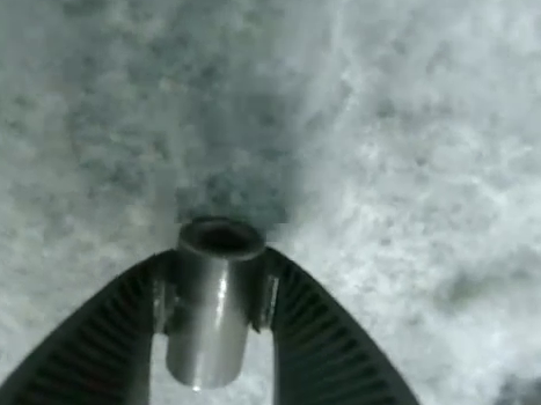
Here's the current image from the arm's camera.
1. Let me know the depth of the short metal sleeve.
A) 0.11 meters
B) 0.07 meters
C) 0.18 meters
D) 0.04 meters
A
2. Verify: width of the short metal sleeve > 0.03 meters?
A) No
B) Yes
A
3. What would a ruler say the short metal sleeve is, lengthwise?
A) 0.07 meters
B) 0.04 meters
B
